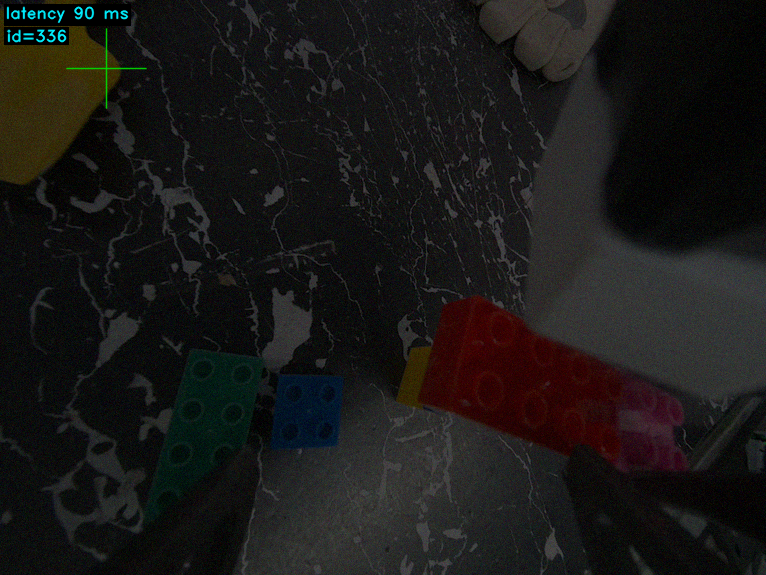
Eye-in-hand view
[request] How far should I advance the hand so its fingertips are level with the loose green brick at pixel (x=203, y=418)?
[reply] Counting only the direction the gripper points, the loose green brick at pixel (x=203, y=418) is ahead of the jaw tips by 37 mm.
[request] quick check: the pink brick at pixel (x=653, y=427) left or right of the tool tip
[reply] From the hand's current position, the pink brick at pixel (x=653, y=427) is to the right.
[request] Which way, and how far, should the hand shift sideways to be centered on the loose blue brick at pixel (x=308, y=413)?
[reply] The left/right displacement of the loose blue brick at pixel (x=308, y=413) relative to the tool tip is 51 mm left.
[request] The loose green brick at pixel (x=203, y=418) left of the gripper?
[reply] Yes.
